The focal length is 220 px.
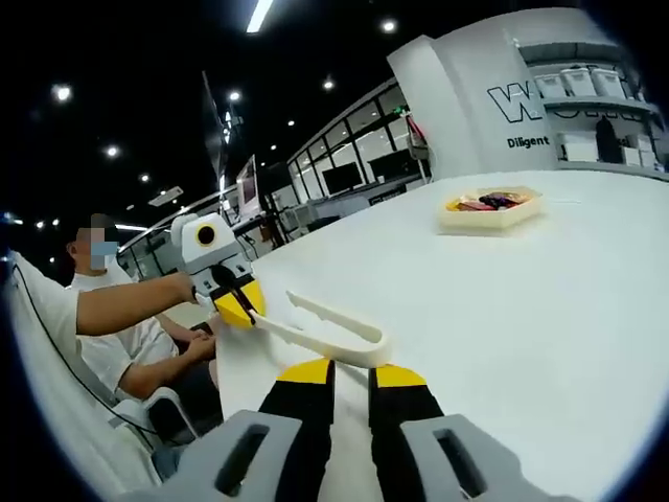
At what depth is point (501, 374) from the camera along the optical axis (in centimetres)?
9.3

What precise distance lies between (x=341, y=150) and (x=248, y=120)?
6.966ft

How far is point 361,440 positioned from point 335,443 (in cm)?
1.5

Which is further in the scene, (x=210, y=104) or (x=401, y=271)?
(x=210, y=104)

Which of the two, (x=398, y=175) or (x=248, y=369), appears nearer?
(x=248, y=369)

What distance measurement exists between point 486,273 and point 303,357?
19.5 centimetres

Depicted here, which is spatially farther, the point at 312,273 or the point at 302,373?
the point at 312,273

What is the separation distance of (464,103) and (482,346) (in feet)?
9.240

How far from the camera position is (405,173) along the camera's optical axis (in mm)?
2731

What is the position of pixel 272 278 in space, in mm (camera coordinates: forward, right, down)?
(422, -146, 34)

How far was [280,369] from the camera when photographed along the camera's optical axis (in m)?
0.167

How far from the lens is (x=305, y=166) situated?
505.2cm

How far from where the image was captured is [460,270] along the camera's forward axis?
0.219m

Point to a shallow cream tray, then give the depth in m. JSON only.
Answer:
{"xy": [491, 209], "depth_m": 0.274}

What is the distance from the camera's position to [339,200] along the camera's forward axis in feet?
8.531

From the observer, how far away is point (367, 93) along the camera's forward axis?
3183mm

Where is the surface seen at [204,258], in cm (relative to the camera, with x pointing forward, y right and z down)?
(23.9, -18.0, -0.3)

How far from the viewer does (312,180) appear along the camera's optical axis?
5.024 m
